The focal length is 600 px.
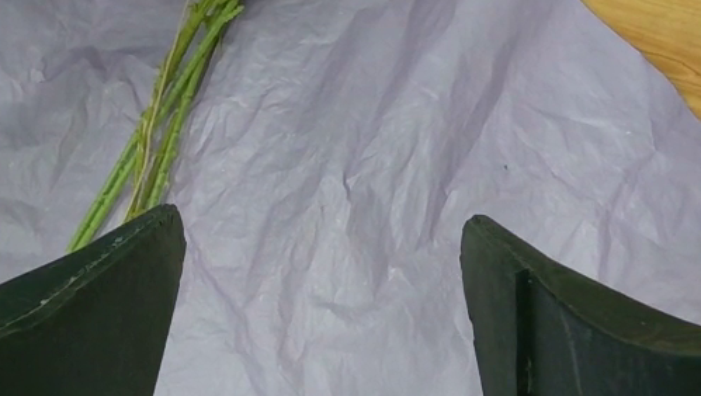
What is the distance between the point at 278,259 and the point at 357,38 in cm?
13.9

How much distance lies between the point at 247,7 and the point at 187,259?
0.531 feet

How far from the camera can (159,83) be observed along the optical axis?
36.4cm

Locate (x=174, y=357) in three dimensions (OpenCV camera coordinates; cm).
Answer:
(-10.2, 9.1, 35.5)

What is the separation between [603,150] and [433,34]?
113 mm

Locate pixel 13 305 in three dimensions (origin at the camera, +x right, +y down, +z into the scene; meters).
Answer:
(-0.048, 0.015, 0.087)

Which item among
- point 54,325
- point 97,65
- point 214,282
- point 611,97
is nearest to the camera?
point 54,325

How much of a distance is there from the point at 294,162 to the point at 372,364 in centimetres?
12.1

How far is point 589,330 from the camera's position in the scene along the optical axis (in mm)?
76

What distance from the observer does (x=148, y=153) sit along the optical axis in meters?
0.367

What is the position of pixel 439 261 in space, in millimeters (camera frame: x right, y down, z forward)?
(48, 34, 331)

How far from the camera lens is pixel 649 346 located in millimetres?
65

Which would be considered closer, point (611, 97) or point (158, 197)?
point (611, 97)

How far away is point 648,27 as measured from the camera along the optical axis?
33.5cm

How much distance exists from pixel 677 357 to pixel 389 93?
29.8 centimetres

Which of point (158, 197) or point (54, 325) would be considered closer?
point (54, 325)

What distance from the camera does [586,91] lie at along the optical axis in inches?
12.98

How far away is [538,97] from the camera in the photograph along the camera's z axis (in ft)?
1.097

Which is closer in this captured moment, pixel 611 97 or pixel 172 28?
pixel 611 97

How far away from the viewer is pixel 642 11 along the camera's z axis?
336mm

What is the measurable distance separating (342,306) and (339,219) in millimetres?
48

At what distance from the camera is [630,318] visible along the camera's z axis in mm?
83

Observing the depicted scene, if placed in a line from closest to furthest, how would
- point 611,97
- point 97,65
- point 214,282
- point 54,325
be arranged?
point 54,325 → point 611,97 → point 214,282 → point 97,65
